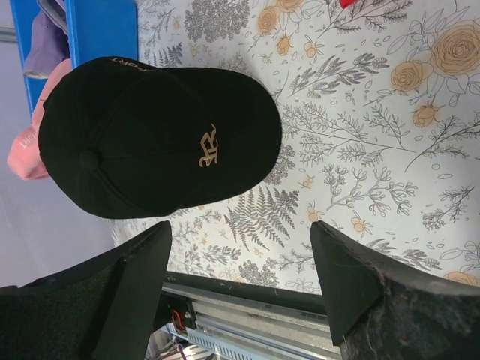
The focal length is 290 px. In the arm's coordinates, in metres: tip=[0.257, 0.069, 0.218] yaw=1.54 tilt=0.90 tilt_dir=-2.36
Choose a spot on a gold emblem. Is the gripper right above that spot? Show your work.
Gold emblem: at (211, 151)
Going straight down, the gripper lands at: (383, 155)
Offset right in the image ≈ -0.137 m
Offset up in the image ≈ 0.001 m
Image right, in the arm's axes = (cos(yaw), sin(yaw)) = (cos(1.54), sin(1.54)) = (0.031, 1.000)
Image up, in the arm's axes = (-sin(yaw), cos(yaw)) = (-1.000, 0.031)
Move = offset right × image right + offset up × image up = -0.137 × (0.031, 1.000) + 0.001 × (-1.000, 0.031) = (-0.005, -0.137) m
Goal = tip + move = (0.257, 0.069) + (-0.005, -0.137) = (0.252, -0.068) m
Length of the move = √((-0.005)² + (-0.137)²) = 0.137 m
Lined up (within 0.02 m)? 0.137 ≥ 0.02, so no
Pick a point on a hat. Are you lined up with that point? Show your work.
Hat: at (140, 140)
Going straight down, the gripper lands at: (383, 155)
Offset right in the image ≈ -0.139 m
Offset up in the image ≈ 0.023 m
Image right, in the arm's axes = (cos(yaw), sin(yaw)) = (cos(1.54), sin(1.54)) = (0.031, 1.000)
Image up, in the arm's axes = (-sin(yaw), cos(yaw)) = (-1.000, 0.031)
Move = offset right × image right + offset up × image up = -0.139 × (0.031, 1.000) + 0.023 × (-1.000, 0.031) = (-0.027, -0.138) m
Goal = tip + move = (0.257, 0.069) + (-0.027, -0.138) = (0.230, -0.069) m
Length of the move = √((-0.027)² + (-0.138)²) = 0.141 m
Lined up (within 0.02 m)? 0.141 ≥ 0.02, so no
